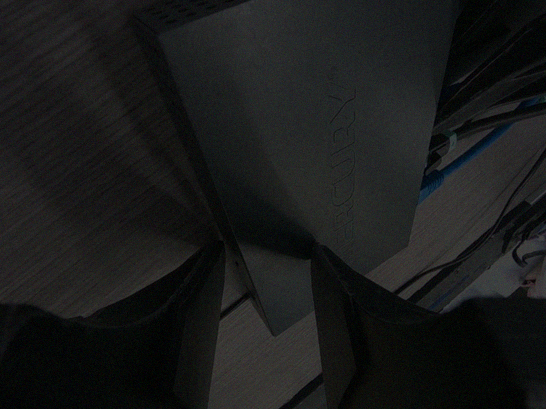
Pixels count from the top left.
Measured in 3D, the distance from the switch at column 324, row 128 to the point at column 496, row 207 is 34.0 cm.
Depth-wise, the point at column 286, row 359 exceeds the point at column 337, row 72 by 18.6 cm.
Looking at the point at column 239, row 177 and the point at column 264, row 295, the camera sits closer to the point at column 239, row 177.
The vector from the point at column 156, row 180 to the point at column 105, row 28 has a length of 4.9 cm.
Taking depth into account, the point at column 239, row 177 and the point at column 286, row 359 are 23.1 cm apart.
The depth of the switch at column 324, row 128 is 11.0 cm.
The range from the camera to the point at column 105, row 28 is 8.3 cm.
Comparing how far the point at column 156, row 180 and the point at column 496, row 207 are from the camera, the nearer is the point at column 156, row 180.
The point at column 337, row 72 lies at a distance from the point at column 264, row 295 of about 9.6 cm.
